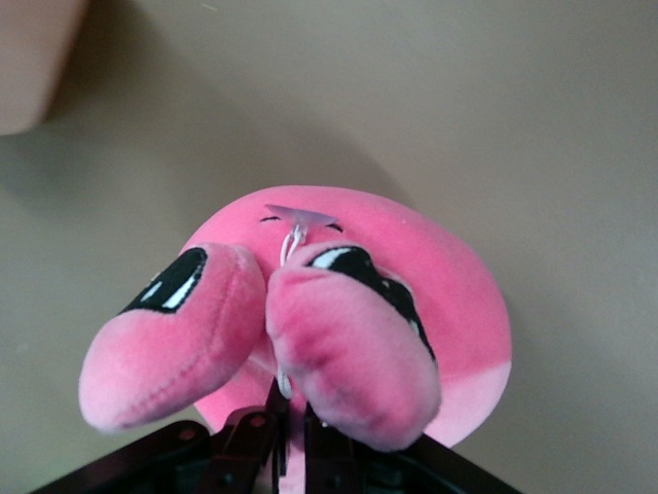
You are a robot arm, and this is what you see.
<question>Depth to the surface at (335,167), please. [inches] Leave out the unit.</question>
<answer>12.5</answer>
<question>Which lies at the greater depth: the surface at (119,43) or the surface at (414,222)?</question>
<answer>surface at (119,43)</answer>
<question>I wonder if the surface at (390,261) is further away from the camera than the surface at (259,452).</question>
<answer>Yep</answer>
